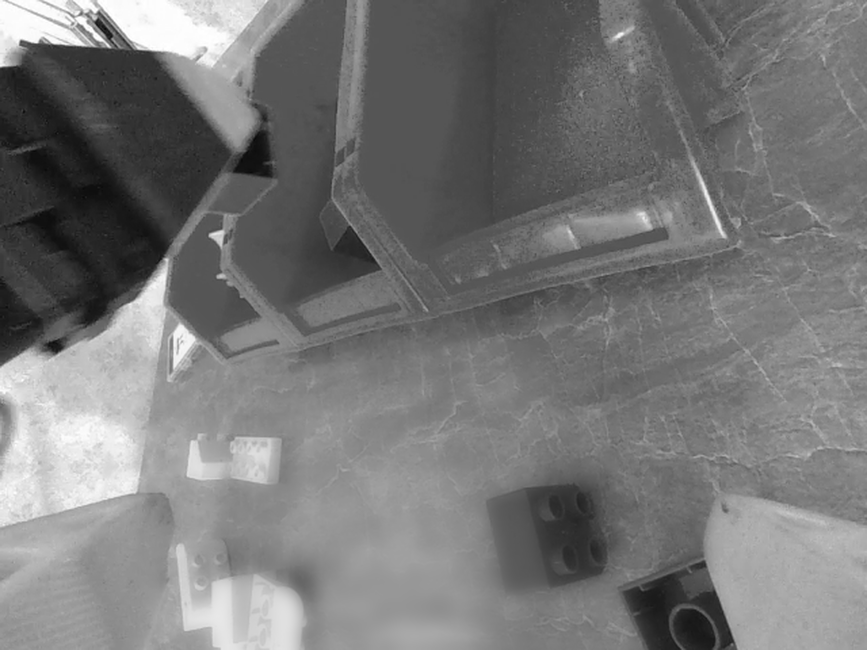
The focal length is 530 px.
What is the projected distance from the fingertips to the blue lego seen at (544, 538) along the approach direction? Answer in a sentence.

Along where the gripper points, the separation between its tips and the blue lego seen at (544, 538) is 5.6 centimetres.

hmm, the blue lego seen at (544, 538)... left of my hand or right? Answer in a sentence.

The lateral correction needed for the blue lego seen at (544, 538) is to the right.

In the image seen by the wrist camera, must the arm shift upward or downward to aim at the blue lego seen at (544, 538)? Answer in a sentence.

To point straight at the blue lego seen at (544, 538), the robot's hand shifts in its camera picture down.

